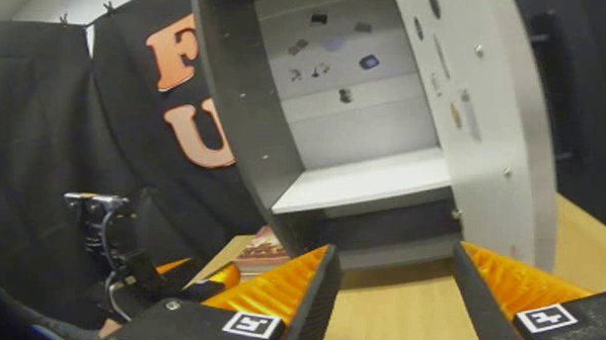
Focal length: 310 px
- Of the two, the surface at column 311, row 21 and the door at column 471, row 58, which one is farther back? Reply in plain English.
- My answer is the surface at column 311, row 21.
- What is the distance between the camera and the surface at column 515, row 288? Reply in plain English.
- Roughly 3 inches from the viewpoint.
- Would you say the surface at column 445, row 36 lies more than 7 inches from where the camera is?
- yes
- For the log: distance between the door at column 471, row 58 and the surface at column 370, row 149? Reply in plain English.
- My estimate is 30 inches.
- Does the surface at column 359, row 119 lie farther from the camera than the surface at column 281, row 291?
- yes
